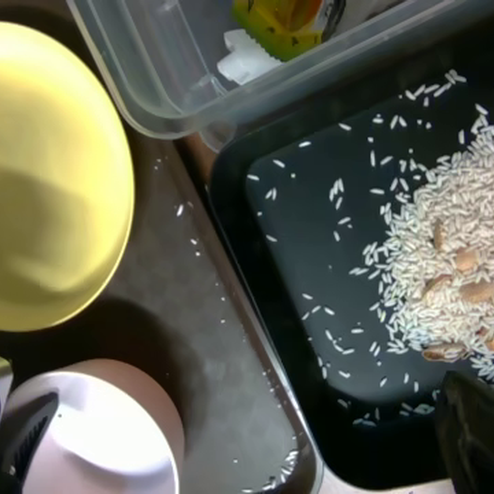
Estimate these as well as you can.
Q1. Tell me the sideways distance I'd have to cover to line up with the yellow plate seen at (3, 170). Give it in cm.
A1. 13.5 centimeters to the left to line up with the yellow plate.

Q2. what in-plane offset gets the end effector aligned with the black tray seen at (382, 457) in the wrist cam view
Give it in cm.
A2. Move 9.5 centimeters to the right and 13.9 centimeters down to align with the black tray seen at (382, 457).

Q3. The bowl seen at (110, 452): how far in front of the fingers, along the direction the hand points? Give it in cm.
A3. That'd be 14.0 centimeters.

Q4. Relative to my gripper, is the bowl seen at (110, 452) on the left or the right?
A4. Left, that's it.

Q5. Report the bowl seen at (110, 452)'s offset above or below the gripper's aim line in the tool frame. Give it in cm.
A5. For the arm to point straight at the bowl seen at (110, 452), its up/down shift in the end effector's frame is 17.8 centimeters down.

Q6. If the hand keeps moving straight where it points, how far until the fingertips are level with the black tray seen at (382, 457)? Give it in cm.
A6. Close to 10.4 centimeters.

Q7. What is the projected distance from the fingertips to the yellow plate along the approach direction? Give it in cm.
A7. Roughly 20.6 centimeters ahead of the tips.

